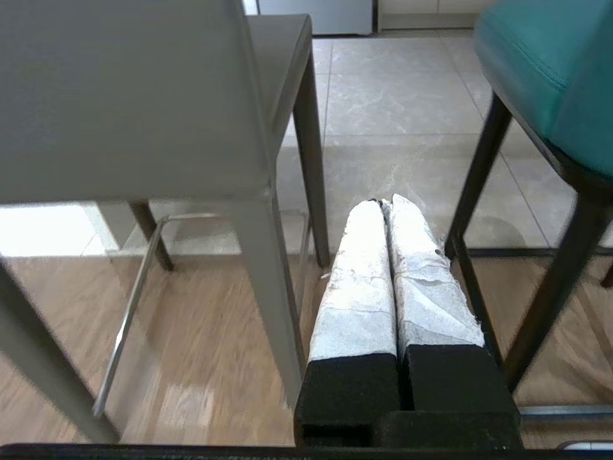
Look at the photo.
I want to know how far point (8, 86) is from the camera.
12.6 in
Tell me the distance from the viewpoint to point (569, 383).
30.2 in
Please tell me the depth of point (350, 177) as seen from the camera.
53.0 in
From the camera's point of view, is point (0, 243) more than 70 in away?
nope
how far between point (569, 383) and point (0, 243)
58.1 in
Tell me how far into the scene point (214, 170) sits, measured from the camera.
14.2 in
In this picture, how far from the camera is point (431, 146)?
56.9 in
